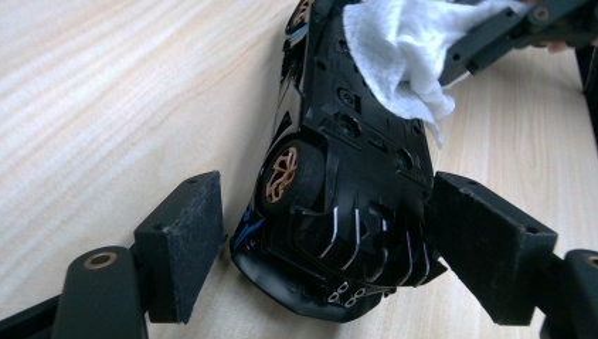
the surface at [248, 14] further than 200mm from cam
no
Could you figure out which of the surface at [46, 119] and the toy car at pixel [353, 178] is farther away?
The surface at [46, 119].
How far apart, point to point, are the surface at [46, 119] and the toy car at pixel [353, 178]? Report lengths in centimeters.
Best guess: 11.0cm.
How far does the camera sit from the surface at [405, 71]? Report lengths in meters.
It's 0.115m away.
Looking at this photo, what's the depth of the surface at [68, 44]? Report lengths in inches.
Roughly 4.9in.
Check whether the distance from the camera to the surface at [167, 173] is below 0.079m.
no
